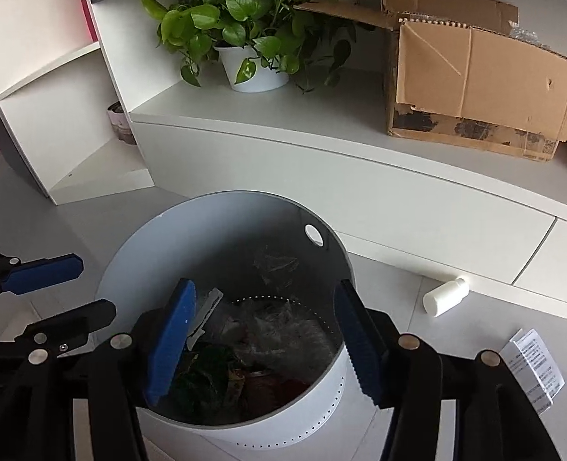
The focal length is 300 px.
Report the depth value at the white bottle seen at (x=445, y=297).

431 mm

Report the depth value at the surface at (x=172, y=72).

661 mm

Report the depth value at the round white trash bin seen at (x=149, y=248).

283 mm

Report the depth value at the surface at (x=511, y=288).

409 mm

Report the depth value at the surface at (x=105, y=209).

741 mm

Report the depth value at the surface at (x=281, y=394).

311 mm

